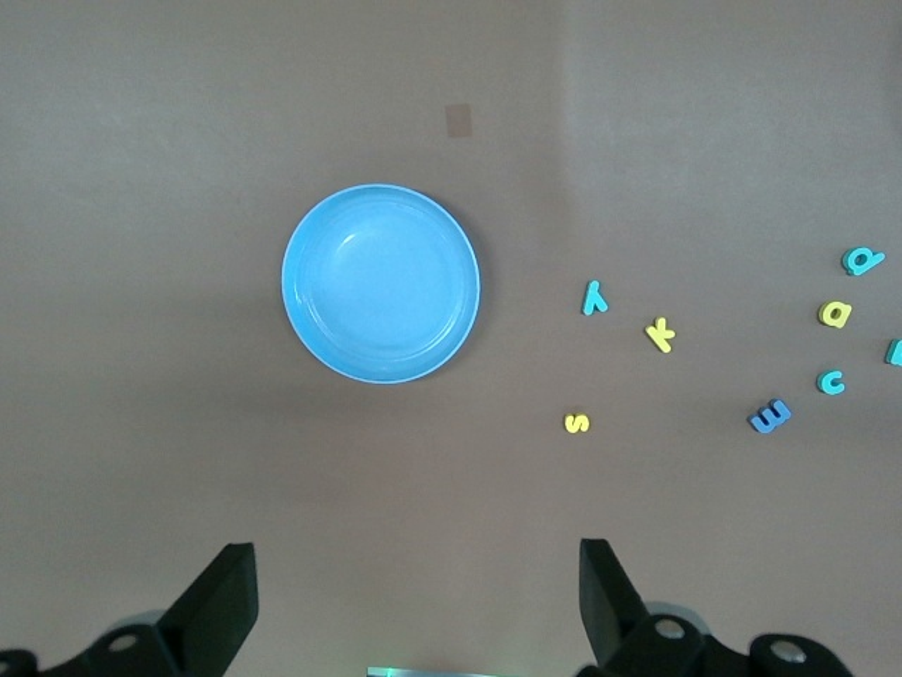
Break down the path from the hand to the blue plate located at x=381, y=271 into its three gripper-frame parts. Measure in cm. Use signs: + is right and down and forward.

[-6.6, -10.2, +40.4]

